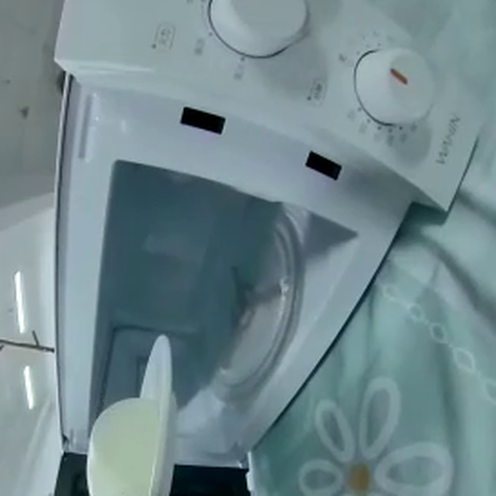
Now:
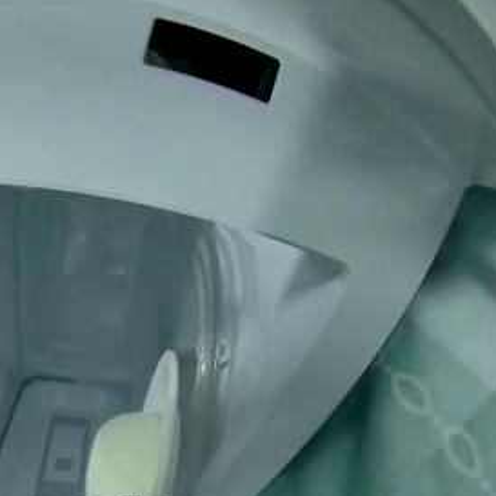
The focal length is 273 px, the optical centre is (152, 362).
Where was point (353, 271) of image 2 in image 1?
[361, 235]
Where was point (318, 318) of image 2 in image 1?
[346, 258]
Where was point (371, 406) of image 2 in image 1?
[374, 306]
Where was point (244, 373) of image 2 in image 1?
[309, 290]
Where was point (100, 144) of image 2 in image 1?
[285, 191]
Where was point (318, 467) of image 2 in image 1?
[349, 346]
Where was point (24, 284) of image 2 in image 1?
[125, 250]
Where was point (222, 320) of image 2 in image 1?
[300, 263]
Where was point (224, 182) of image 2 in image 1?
[318, 206]
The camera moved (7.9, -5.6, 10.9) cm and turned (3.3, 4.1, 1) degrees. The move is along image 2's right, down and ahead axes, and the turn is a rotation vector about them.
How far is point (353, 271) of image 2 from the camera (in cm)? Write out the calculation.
In image 1: (361, 235)
Lens distortion: too large to triangulate
Depth ≈ 6.2 cm
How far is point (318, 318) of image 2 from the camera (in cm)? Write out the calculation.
In image 1: (346, 258)
Lens distortion: too large to triangulate
Depth ≈ 7.6 cm
